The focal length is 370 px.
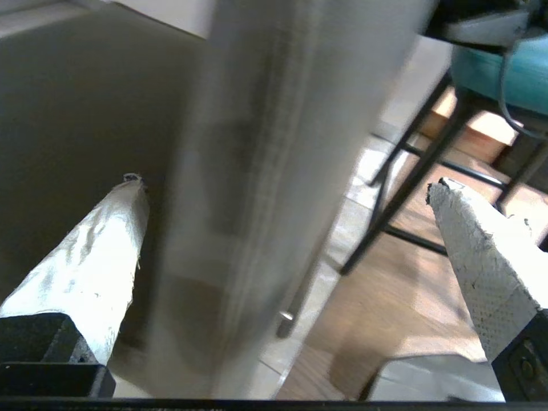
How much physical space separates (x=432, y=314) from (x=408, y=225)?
32.3 centimetres

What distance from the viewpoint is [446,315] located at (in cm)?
97.1

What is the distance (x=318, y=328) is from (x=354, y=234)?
1.151ft

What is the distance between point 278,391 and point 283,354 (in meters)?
0.081

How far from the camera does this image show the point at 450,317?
96.7cm

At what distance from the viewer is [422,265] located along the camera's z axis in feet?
3.548

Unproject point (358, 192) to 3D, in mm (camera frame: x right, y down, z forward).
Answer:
(282, -45, 1259)

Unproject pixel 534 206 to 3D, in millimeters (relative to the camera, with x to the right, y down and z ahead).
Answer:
(984, 6, 1437)

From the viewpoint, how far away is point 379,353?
846mm

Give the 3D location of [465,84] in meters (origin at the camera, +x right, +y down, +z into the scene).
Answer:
(0.289, -0.184, 0.573)

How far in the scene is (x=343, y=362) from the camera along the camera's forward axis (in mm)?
811

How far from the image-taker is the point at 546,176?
143.7 centimetres

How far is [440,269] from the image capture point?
1085mm

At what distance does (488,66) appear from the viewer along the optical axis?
576mm

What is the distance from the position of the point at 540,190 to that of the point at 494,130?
0.339 metres

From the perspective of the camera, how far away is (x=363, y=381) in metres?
0.788
